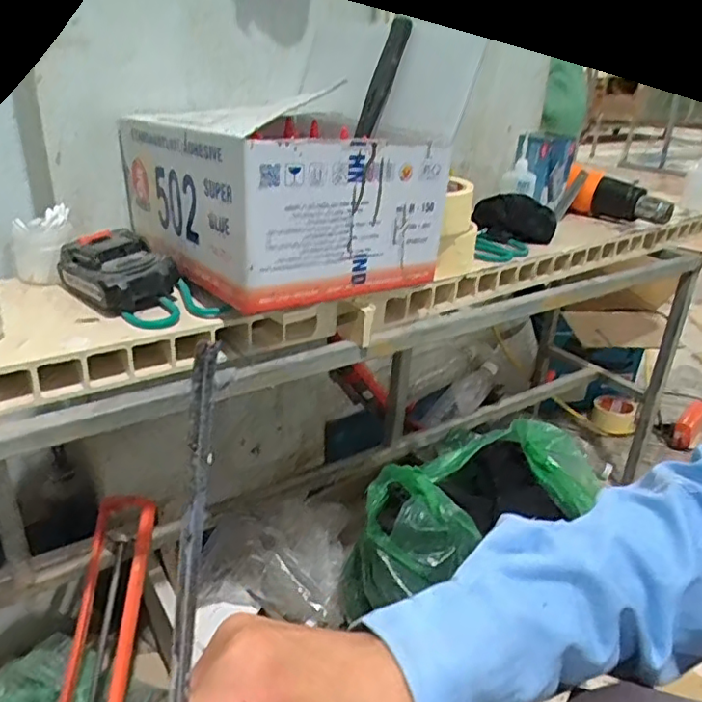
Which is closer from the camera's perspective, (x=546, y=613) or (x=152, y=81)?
(x=546, y=613)

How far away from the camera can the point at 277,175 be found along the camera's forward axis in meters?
0.492

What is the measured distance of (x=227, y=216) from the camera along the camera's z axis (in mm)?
512

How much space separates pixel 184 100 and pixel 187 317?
302 millimetres

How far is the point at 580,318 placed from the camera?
1.286m

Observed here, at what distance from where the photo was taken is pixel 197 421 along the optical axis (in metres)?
0.206

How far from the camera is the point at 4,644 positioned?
2.595 feet

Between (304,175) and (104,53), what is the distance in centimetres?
30.2

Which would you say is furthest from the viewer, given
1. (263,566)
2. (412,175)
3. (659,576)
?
(263,566)

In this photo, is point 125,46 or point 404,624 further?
point 125,46

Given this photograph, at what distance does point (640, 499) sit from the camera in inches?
13.90

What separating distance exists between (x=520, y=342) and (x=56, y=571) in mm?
922

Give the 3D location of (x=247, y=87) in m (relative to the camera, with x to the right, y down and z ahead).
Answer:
(-0.124, -0.316, 0.731)

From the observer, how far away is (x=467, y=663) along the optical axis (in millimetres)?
269

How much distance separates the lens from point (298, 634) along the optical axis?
0.258 metres

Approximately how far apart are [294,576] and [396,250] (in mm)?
486

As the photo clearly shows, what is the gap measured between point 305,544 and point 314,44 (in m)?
0.673

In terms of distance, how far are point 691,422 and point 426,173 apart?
3.780ft

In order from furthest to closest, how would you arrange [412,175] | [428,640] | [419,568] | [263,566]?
1. [263,566]
2. [419,568]
3. [412,175]
4. [428,640]

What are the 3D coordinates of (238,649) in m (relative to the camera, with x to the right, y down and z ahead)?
(-0.044, 0.118, 0.241)

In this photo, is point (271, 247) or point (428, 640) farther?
point (271, 247)

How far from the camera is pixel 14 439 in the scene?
1.498 ft

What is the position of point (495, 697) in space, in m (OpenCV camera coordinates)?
(0.065, 0.156, 0.275)
